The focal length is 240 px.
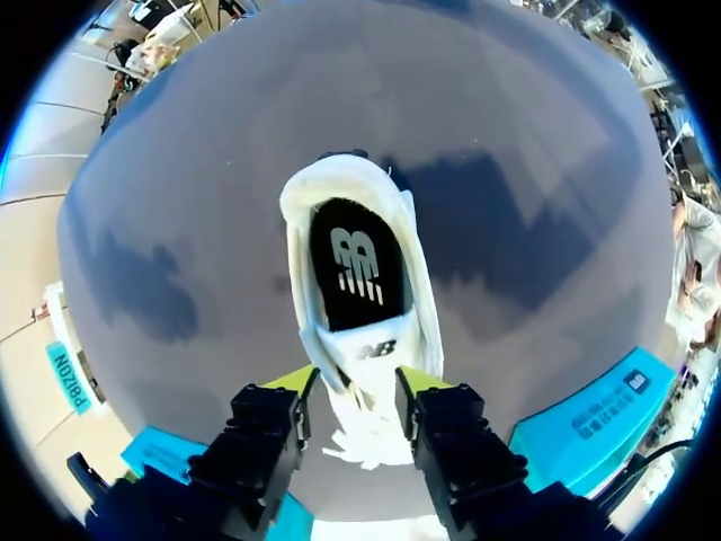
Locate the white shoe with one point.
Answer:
(366,338)

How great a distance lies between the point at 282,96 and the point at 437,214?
0.189 m

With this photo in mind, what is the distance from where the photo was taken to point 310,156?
18.8 centimetres

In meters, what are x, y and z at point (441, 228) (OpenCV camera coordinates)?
(0.071, -0.041, 0.195)

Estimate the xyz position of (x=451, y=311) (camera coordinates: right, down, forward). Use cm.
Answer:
(8.7, 3.3, 21.0)

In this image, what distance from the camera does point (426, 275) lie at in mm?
120

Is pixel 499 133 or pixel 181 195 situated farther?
pixel 181 195

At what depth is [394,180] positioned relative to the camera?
0.189m

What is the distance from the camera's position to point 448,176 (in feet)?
0.606

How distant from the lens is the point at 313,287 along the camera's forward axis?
0.459 feet

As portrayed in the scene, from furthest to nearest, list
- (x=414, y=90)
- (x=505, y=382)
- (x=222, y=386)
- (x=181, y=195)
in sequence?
(x=222, y=386) > (x=505, y=382) > (x=181, y=195) > (x=414, y=90)

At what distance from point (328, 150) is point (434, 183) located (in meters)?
0.096

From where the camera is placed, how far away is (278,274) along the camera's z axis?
0.213 m

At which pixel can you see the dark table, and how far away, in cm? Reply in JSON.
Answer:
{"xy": [530, 169], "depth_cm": 17.5}

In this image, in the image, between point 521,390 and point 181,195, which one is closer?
point 181,195

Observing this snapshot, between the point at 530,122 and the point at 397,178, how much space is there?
0.171 metres

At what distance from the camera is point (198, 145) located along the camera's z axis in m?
0.189

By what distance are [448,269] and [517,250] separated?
0.252ft

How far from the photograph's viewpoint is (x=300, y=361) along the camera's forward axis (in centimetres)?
23.1
